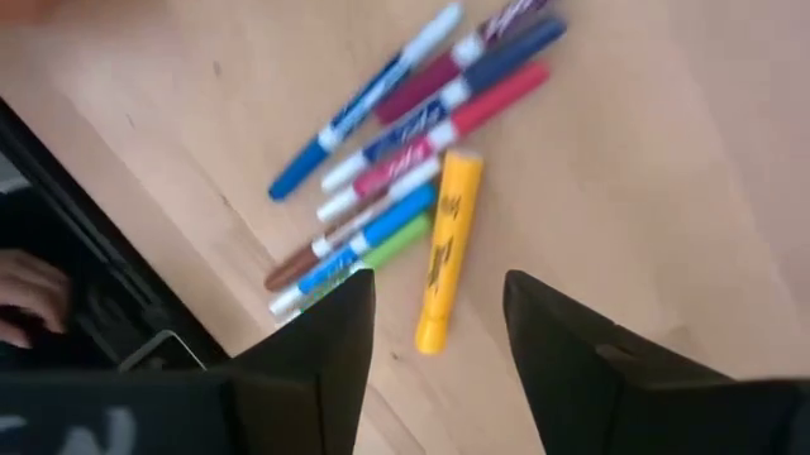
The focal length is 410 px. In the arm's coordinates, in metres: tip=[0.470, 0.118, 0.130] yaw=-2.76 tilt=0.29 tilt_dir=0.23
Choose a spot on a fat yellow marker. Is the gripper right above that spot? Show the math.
Fat yellow marker: at (462, 162)
Where the gripper would land: (491, 193)
Gap right in the picture ≈ -0.014 m
Gap up in the picture ≈ 0.020 m
Picture right, in the arm's axes = (cos(yaw), sin(yaw)) = (cos(-2.76), sin(-2.76)) = (-0.928, -0.372)
Picture up, in the arm's axes = (-sin(yaw), cos(yaw)) = (0.372, -0.928)
Move = gap right × picture right + gap up × picture up = -0.014 × (-0.928, -0.372) + 0.020 × (0.372, -0.928) = (0.020, -0.013) m
Goal = tip + move = (0.470, 0.118) + (0.020, -0.013) = (0.490, 0.105) m
Length of the move = √(0.020² + (-0.013)²) = 0.024 m
Lined up (within 0.02 m)? 0.024 ≥ 0.02, so no
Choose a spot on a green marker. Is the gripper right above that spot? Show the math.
Green marker: at (381, 254)
Where the gripper would land: (491, 193)
Gap right in the picture ≈ -0.060 m
Gap up in the picture ≈ -0.037 m
Picture right, in the arm's axes = (cos(yaw), sin(yaw)) = (cos(-2.76), sin(-2.76)) = (-0.928, -0.372)
Picture up, in the arm's axes = (-sin(yaw), cos(yaw)) = (0.372, -0.928)
Move = gap right × picture right + gap up × picture up = -0.060 × (-0.928, -0.372) + (-0.037) × (0.372, -0.928) = (0.042, 0.057) m
Goal = tip + move = (0.470, 0.118) + (0.042, 0.057) = (0.512, 0.175) m
Length of the move = √(0.042² + 0.057²) = 0.071 m
Lined up (within 0.02 m)? 0.071 ≥ 0.02, so no
